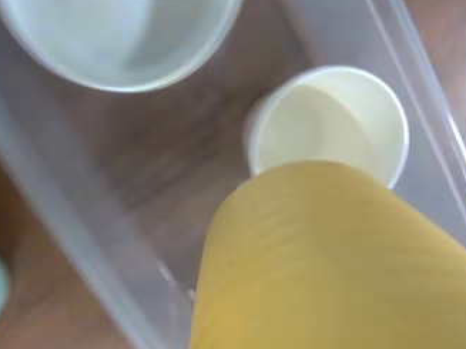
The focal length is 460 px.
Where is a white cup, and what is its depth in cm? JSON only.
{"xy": [123, 30], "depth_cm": 26.9}
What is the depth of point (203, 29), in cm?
25.1
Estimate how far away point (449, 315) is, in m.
0.066
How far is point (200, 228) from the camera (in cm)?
32.5
